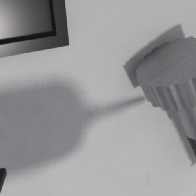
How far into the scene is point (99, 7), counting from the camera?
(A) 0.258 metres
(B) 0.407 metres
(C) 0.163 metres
(C)
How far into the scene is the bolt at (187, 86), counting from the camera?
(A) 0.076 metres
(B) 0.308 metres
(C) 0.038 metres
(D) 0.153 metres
(D)
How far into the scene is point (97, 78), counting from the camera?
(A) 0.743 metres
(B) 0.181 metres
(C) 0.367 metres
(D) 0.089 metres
(B)
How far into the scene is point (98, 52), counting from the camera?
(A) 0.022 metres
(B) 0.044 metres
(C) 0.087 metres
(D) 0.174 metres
(D)
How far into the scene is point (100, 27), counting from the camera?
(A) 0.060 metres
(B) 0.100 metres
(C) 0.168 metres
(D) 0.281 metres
(C)
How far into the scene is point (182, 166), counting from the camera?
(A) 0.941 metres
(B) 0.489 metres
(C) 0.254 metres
(C)
